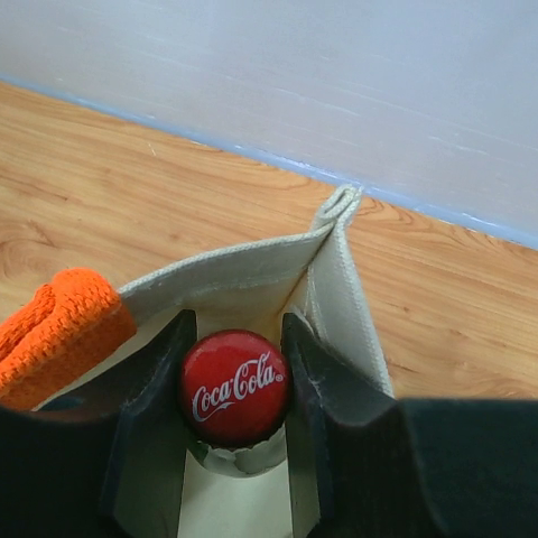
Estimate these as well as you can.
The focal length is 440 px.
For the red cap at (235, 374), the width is 26 mm.
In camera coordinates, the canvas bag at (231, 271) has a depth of 137 mm.
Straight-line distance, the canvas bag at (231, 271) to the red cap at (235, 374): 41 mm.
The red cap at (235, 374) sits 104 mm from the camera.
